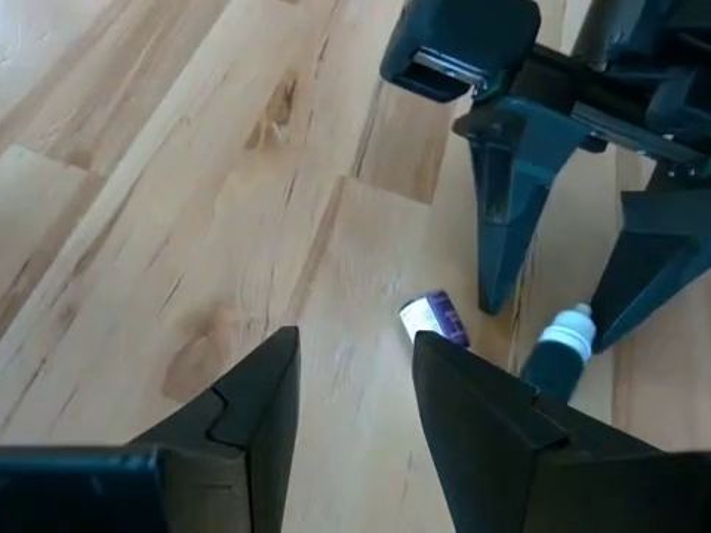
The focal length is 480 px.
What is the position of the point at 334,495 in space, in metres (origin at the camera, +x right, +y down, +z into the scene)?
(-0.007, 0.075, 0.156)

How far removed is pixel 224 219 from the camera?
194mm

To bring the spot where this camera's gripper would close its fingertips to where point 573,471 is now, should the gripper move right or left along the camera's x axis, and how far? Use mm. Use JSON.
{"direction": "right", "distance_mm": 22}

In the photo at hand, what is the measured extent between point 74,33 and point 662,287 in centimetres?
28.0

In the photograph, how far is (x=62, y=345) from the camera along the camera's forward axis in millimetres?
158

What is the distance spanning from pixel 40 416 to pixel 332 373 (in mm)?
98

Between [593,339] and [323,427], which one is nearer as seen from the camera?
[323,427]

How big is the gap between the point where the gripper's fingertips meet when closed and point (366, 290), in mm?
83

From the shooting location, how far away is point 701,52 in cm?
15.6

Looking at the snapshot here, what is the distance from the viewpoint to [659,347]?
0.688 feet

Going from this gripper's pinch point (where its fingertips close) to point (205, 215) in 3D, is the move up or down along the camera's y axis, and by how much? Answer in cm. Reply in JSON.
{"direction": "up", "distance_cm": 4.1}

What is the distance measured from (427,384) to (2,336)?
0.483 feet

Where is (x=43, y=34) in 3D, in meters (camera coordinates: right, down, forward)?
(-0.149, -0.111, 0.218)

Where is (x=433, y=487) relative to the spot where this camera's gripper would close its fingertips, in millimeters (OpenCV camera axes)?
(24, 55, 54)

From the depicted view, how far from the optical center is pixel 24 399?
0.15 meters

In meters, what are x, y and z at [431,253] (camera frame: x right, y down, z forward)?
(0.032, -0.005, 0.207)

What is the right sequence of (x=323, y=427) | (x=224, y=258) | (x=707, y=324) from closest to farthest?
(x=323, y=427)
(x=224, y=258)
(x=707, y=324)

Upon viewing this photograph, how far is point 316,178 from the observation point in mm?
213

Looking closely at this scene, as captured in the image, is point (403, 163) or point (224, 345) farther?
point (403, 163)

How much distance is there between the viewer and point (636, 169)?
0.26m

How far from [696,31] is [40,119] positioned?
0.24 metres

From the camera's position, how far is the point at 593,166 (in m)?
0.25

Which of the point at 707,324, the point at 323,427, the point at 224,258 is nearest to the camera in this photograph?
the point at 323,427

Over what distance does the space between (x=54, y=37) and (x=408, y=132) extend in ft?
0.58

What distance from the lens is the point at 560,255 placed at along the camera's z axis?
22.2 centimetres

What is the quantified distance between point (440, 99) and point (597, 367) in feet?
0.42
